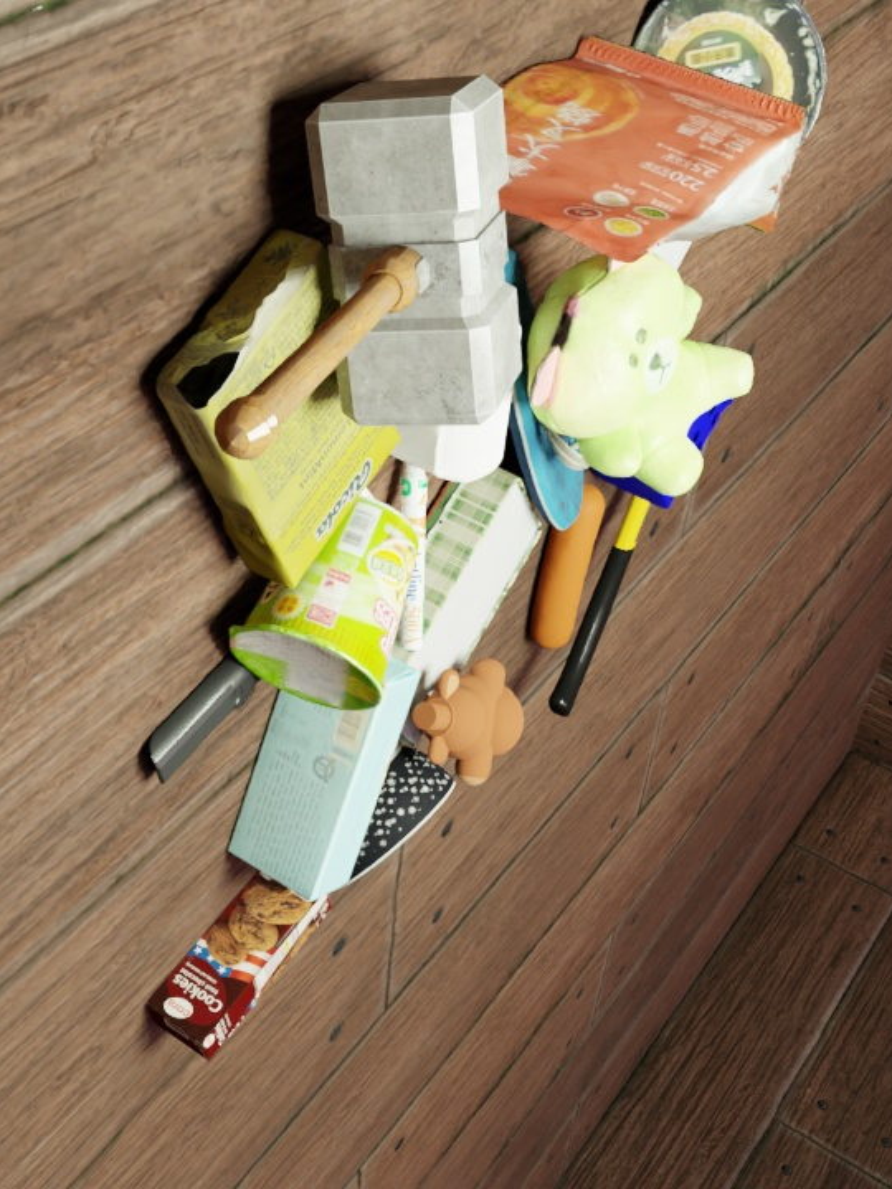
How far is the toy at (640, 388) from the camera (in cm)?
99.7
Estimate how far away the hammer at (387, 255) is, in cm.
67.9
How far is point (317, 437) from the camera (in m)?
0.80
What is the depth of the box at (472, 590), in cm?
111.5
